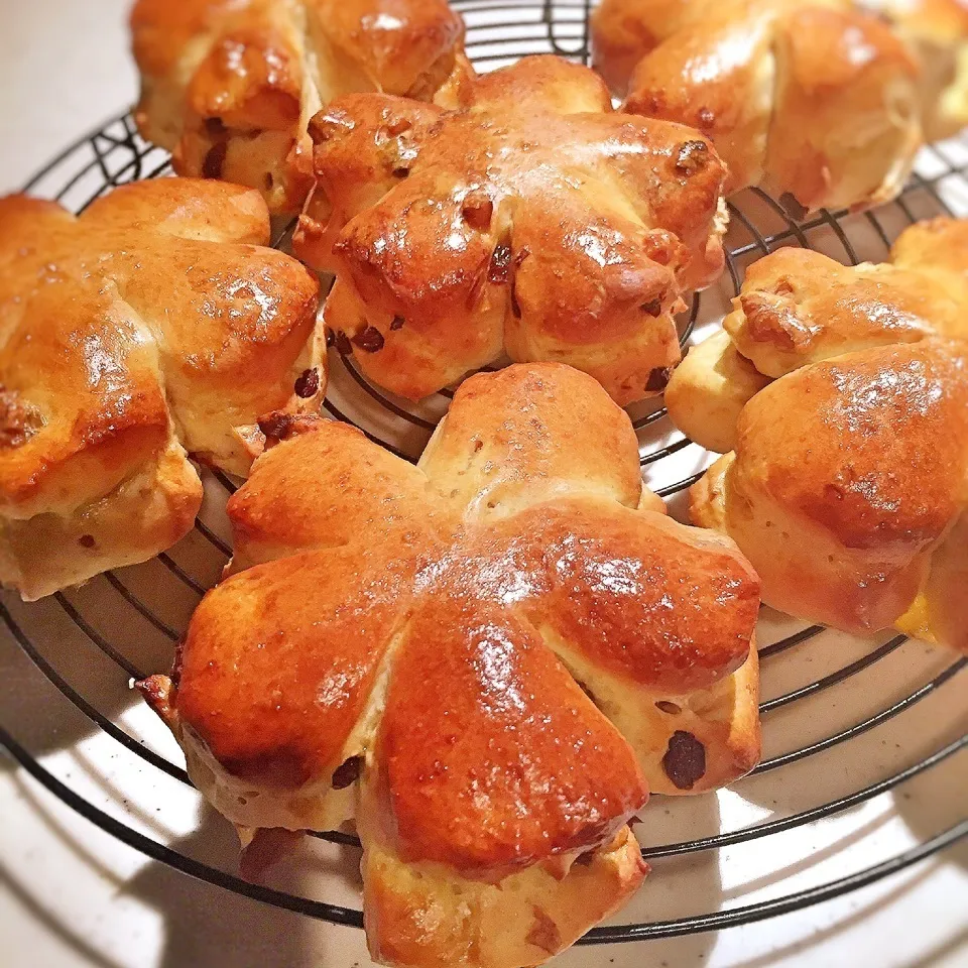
1. What is the true length of the baked dough seen at (511, 232), not its size in pixels?
10.3 centimeters
2. distance camera the baked dough seen at (511, 232)
31.8 centimeters
